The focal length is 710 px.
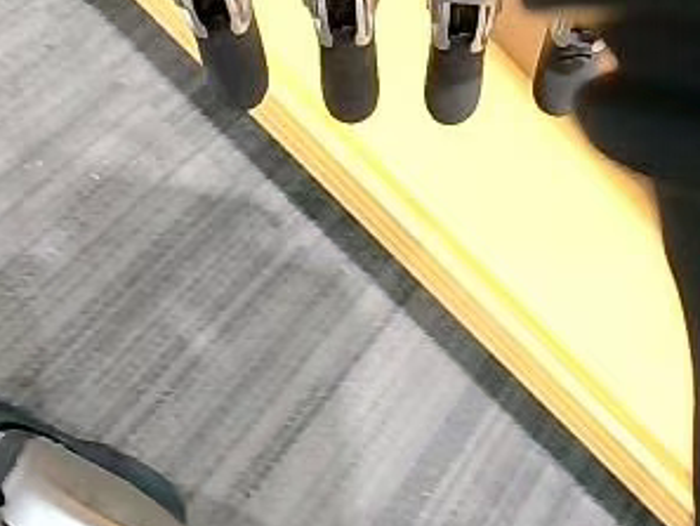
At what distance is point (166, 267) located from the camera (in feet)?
1.816

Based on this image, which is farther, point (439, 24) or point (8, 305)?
point (8, 305)

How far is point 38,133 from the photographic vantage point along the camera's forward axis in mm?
551

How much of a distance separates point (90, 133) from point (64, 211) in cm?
6.4

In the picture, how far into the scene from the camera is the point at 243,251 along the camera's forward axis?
57.1 centimetres

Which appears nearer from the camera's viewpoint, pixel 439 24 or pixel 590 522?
pixel 439 24

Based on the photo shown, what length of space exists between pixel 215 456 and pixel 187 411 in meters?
0.038

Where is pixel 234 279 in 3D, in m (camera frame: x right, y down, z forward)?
(-0.089, 0.012, 0.565)

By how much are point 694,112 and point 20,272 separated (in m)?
0.539

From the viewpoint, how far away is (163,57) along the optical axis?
1.928 feet

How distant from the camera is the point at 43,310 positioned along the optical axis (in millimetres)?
527

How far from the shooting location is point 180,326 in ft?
1.795

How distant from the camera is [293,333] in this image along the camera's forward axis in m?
0.567

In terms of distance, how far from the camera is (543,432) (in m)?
0.606

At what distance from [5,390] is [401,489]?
0.292 m

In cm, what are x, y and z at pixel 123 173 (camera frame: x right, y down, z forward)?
(-17.3, -7.0, 56.0)

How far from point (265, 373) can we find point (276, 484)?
81mm

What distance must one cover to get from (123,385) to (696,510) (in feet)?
1.642

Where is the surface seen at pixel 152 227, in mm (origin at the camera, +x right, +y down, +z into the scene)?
(-150, -28, 557)

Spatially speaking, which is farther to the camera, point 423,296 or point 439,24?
point 423,296

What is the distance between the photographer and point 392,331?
58.9cm
